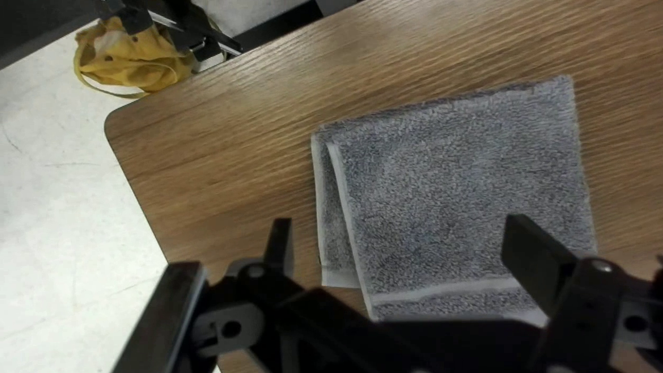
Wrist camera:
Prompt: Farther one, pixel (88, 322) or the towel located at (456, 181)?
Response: Pixel (88, 322)

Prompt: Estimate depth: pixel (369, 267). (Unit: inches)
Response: Around 12.5 in

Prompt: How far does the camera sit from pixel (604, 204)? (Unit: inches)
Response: Around 12.0 in

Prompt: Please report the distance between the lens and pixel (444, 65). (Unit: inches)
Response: Around 11.5 in

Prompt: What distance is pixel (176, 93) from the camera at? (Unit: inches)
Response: Around 12.5 in

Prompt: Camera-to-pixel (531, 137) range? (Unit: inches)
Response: Around 11.5 in

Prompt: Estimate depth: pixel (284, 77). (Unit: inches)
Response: Around 12.0 in

